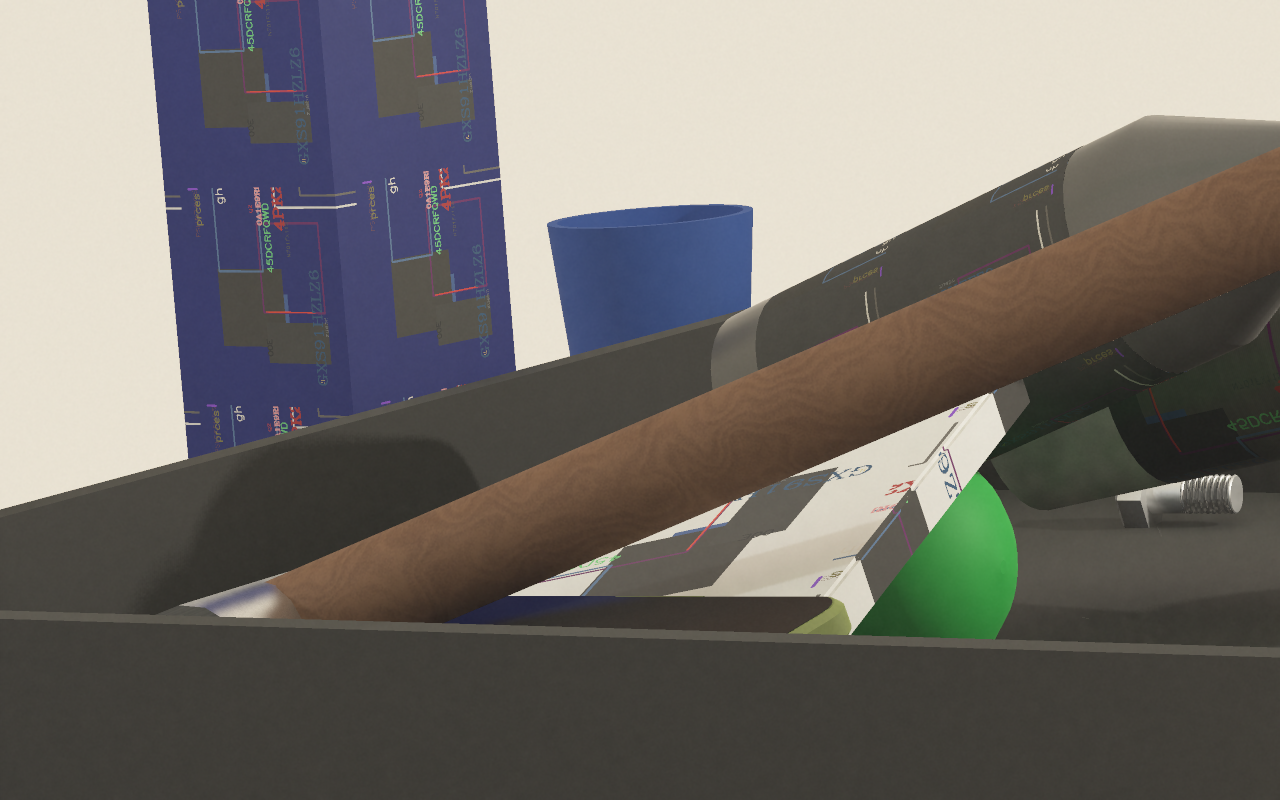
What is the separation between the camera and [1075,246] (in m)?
1.048

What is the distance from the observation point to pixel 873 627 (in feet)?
3.920

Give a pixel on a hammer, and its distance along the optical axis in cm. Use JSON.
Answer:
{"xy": [794, 412], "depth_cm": 106.1}

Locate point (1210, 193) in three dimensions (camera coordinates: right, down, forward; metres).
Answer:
(0.123, -0.044, 1.039)

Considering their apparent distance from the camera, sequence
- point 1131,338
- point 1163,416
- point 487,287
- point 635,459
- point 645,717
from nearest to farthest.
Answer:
point 645,717 → point 635,459 → point 1131,338 → point 1163,416 → point 487,287

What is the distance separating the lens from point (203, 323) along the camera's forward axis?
1358mm

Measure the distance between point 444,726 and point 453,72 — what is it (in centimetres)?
43.2

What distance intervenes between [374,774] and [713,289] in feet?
1.813

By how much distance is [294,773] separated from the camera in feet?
3.197

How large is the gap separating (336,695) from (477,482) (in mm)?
370

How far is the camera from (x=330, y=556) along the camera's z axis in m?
1.099

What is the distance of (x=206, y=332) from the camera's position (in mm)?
1357

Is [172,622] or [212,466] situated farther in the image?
[212,466]

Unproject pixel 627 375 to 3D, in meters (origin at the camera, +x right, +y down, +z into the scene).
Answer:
(-0.004, -0.007, 1.402)

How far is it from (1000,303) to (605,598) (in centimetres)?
11.1

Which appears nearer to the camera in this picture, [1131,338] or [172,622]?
[172,622]

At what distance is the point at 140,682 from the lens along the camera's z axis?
39.02 inches

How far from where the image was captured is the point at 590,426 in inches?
54.50
